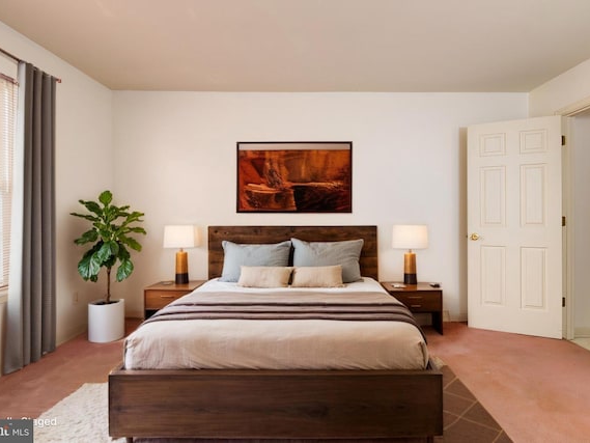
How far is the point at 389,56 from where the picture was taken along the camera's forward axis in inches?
119

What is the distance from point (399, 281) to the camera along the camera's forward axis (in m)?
3.90

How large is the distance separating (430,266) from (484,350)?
1.06 metres

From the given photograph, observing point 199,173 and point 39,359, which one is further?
point 199,173

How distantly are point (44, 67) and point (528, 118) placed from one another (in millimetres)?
4615

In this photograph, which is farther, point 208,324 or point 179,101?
point 179,101

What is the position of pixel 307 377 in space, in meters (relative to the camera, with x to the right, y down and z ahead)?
(0.06, 0.79, 1.76)

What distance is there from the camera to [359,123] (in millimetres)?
3935

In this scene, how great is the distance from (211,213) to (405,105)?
2.51 m

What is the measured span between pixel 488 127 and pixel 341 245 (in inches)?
78.4

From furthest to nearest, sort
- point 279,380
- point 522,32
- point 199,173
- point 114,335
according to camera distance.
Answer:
point 199,173, point 114,335, point 522,32, point 279,380

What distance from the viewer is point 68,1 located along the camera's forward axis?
89.4 inches

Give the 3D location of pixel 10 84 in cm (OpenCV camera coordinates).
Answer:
(-220, -106, 269)

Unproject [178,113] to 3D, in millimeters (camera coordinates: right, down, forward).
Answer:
(-1310, -1217, 3932)

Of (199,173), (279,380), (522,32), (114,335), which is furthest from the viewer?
(199,173)

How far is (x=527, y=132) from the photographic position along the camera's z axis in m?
3.53

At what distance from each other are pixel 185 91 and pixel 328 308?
299 cm

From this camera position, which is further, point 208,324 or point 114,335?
point 114,335

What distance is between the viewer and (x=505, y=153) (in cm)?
361

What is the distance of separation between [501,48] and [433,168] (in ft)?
4.39

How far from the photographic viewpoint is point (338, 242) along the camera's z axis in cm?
371

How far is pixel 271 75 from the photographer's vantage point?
3433mm

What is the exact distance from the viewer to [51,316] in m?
2.93
